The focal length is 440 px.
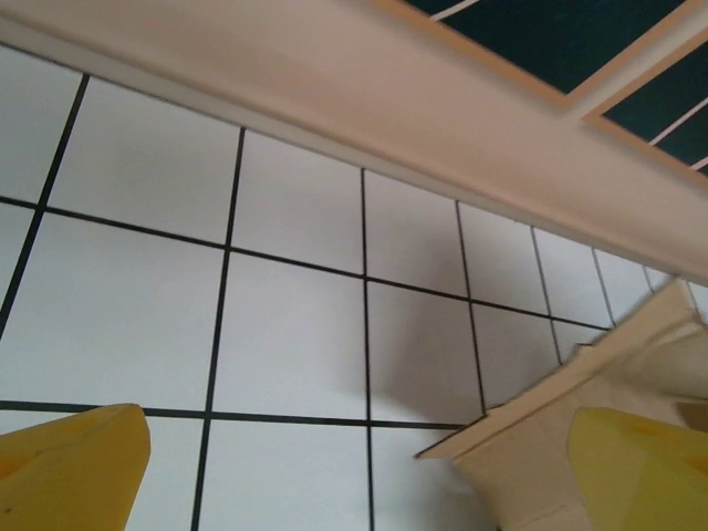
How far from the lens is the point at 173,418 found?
223 mm

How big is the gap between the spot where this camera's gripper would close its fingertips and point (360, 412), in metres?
0.19

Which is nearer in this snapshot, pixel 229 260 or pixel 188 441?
pixel 188 441

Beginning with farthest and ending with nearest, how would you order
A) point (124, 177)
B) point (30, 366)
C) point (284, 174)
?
point (284, 174) > point (124, 177) > point (30, 366)

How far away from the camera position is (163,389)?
0.741 feet

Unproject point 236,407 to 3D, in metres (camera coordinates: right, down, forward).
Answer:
(-0.064, 0.077, 0.240)

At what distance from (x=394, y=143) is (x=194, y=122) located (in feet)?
0.54

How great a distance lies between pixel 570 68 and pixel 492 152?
0.09 m

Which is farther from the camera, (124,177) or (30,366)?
(124,177)

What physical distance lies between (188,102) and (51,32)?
87 mm

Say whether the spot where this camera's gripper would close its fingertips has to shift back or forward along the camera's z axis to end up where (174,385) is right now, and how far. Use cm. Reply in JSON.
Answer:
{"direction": "forward", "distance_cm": 13.5}

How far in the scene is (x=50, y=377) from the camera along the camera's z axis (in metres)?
0.20

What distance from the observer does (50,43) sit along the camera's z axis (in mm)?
269

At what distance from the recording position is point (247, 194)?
0.30m

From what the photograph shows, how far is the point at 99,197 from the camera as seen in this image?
24.7 centimetres

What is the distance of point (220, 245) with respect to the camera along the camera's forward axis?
0.27 metres

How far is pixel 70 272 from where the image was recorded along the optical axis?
0.23 meters

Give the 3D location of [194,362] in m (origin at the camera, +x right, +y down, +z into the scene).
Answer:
(-0.086, 0.052, 0.238)

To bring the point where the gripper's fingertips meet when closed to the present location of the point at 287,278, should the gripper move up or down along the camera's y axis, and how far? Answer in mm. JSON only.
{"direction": "up", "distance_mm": 28}

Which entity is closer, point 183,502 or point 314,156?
point 183,502

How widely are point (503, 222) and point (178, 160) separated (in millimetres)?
299

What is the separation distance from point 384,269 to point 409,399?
96mm

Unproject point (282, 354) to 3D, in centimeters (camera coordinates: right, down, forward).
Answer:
(-4.2, 5.2, 26.5)

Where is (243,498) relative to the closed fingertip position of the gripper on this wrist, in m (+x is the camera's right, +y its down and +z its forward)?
(-0.057, 0.085, 0.131)

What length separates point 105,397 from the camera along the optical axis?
21.2 cm

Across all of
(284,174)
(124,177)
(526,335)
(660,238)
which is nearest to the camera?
(124,177)

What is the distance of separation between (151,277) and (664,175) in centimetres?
47.0
